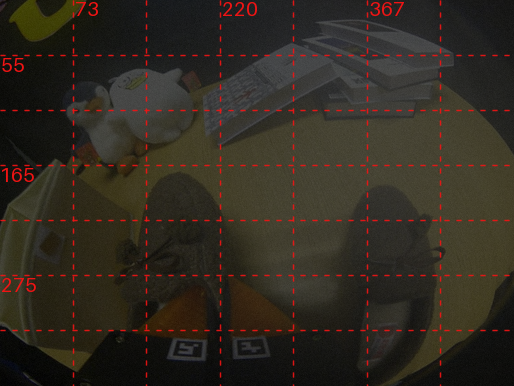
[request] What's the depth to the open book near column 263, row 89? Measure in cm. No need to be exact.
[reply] It's 32 cm away.
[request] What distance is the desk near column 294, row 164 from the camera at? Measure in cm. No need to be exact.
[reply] About 31 cm from the camera.
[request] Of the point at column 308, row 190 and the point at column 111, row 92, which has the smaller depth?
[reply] The point at column 308, row 190 sits closer.
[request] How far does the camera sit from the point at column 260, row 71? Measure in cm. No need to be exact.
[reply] 36 cm from the camera.
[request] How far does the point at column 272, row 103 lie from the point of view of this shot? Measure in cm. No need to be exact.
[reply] That's 31 cm.
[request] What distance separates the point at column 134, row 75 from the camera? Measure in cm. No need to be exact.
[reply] The depth is 34 cm.
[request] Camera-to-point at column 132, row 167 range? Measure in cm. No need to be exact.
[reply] Close to 41 cm.
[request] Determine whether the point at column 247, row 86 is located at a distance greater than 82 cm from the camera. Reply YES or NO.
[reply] NO
